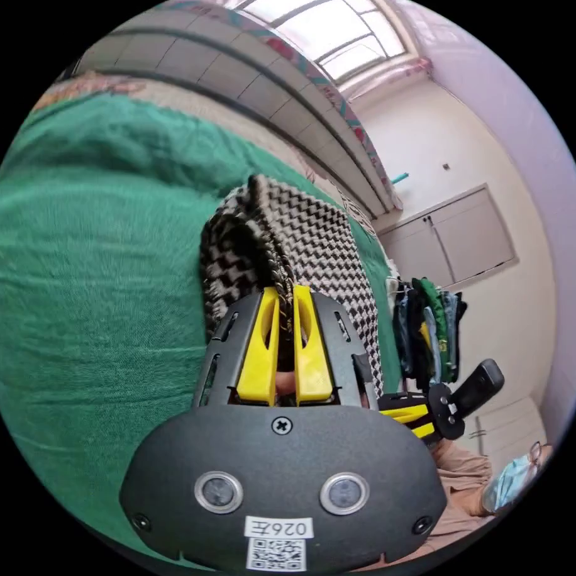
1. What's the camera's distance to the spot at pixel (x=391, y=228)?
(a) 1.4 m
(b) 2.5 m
(b)
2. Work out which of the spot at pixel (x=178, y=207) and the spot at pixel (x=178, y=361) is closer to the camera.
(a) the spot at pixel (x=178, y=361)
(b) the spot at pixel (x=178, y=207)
(a)
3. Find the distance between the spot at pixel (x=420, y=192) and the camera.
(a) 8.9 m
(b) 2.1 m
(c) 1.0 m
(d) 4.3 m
(b)
